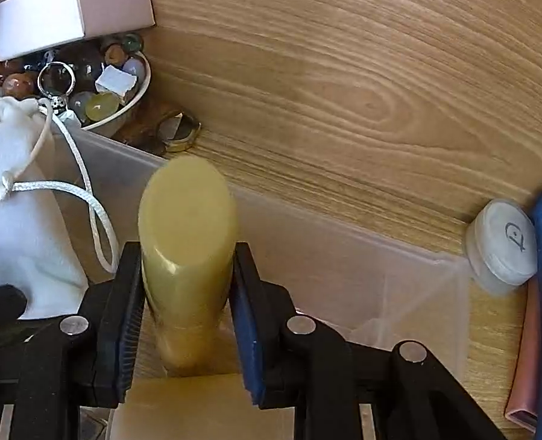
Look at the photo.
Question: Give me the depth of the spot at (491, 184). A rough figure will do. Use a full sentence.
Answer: Along the camera's viewing axis, the spot at (491, 184) is 24 centimeters out.

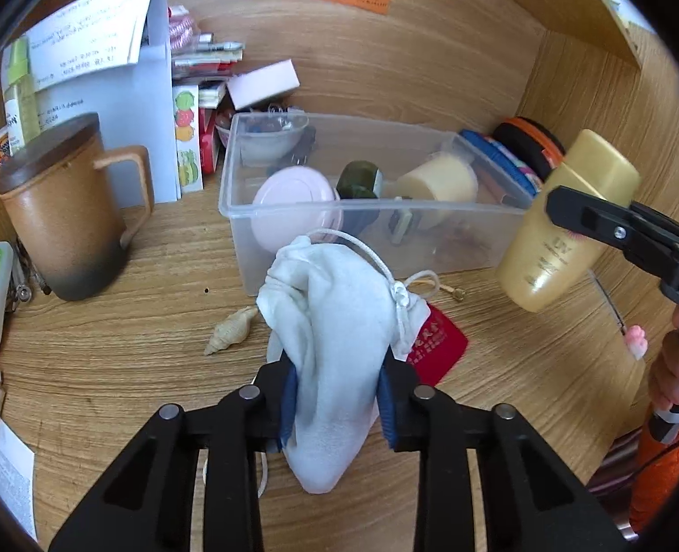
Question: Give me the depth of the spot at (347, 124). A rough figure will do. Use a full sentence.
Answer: Along the camera's viewing axis, the spot at (347, 124) is 24 centimeters out.

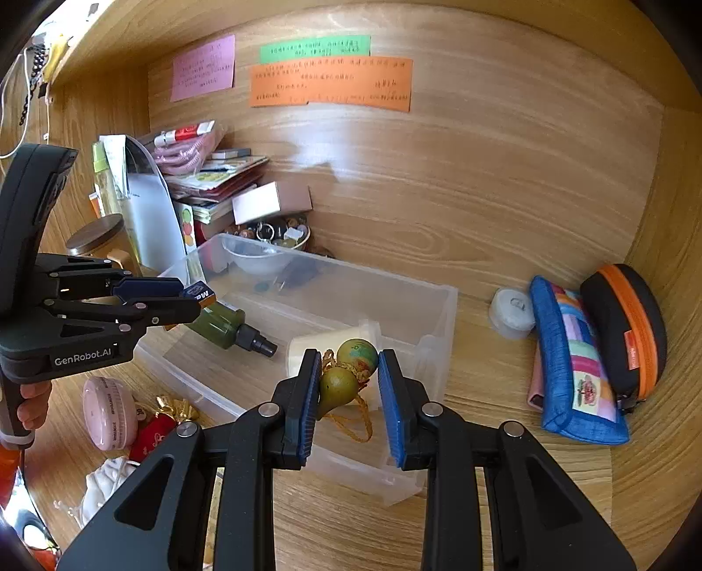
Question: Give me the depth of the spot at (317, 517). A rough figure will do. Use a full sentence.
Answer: Along the camera's viewing axis, the spot at (317, 517) is 14 centimeters out.

